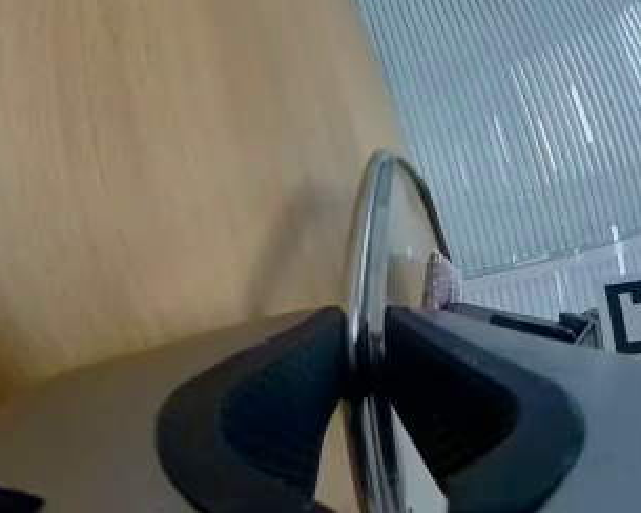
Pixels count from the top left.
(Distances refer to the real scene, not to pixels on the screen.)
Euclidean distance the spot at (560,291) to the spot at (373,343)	0.757 metres
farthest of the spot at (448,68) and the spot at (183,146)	The spot at (448,68)
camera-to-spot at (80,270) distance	0.087 metres
